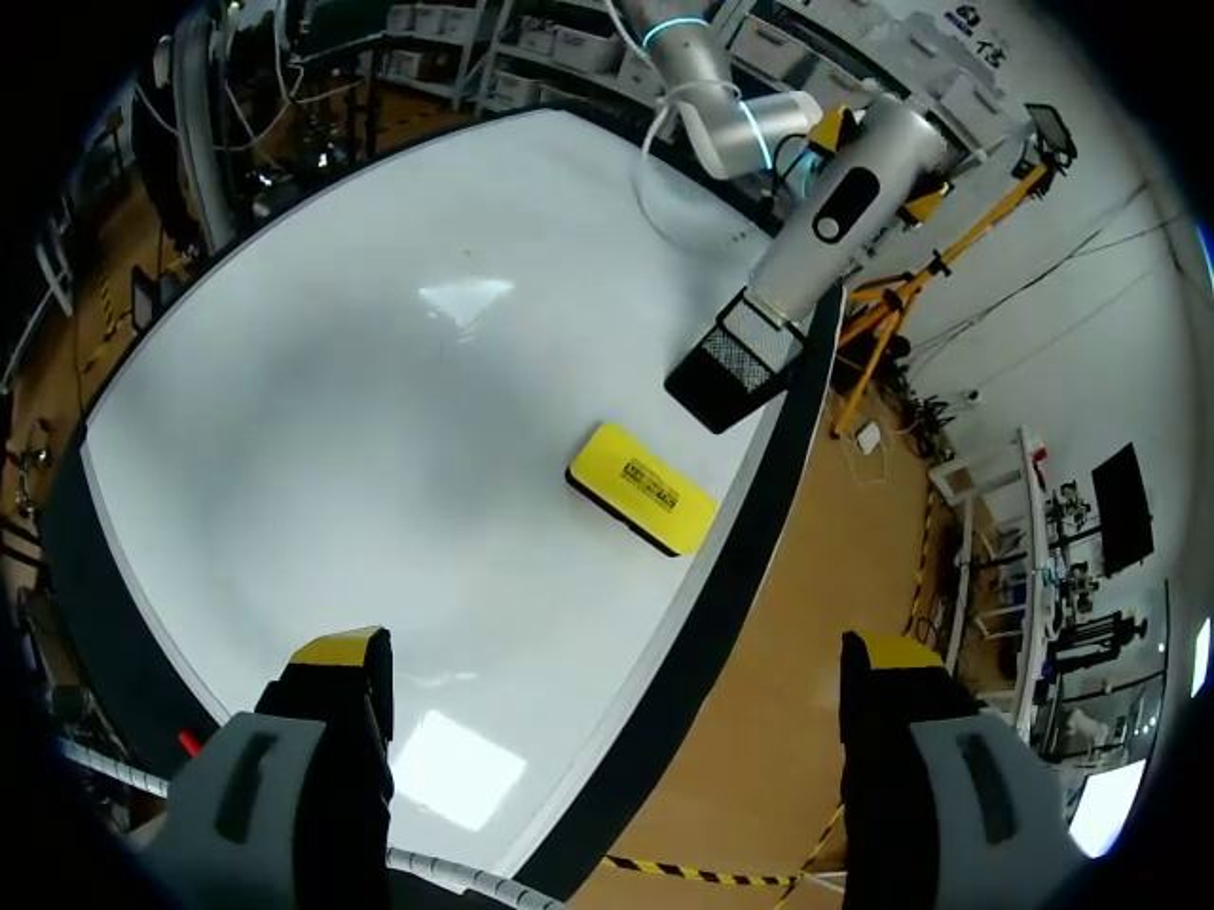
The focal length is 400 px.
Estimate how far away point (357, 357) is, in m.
0.26
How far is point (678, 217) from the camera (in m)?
0.47
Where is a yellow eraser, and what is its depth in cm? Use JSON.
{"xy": [647, 493], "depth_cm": 28.2}
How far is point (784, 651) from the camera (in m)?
1.19
